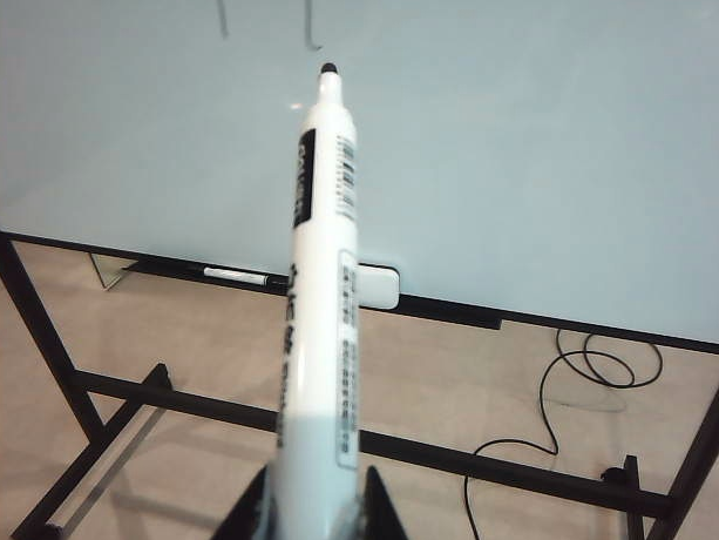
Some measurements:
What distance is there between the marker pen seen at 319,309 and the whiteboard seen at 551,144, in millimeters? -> 540 millimeters
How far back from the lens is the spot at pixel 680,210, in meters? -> 0.575 meters
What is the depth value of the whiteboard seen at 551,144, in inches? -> 22.8 inches
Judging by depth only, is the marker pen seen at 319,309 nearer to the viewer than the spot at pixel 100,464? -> yep
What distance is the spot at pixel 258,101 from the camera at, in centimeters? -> 66.3 centimeters
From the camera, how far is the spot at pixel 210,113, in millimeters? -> 695 millimeters
